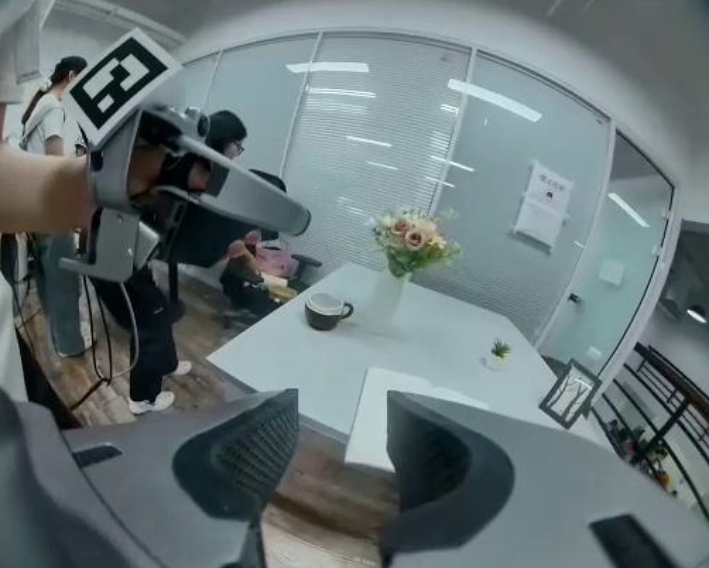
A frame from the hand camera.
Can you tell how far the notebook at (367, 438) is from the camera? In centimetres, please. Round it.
28 cm

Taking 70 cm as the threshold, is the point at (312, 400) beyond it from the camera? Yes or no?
no

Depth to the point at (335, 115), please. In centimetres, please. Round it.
120 cm

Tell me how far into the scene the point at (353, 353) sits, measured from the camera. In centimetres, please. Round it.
47 cm

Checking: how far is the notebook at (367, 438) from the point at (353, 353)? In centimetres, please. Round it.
20 cm

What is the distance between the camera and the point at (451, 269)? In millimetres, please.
1322 mm

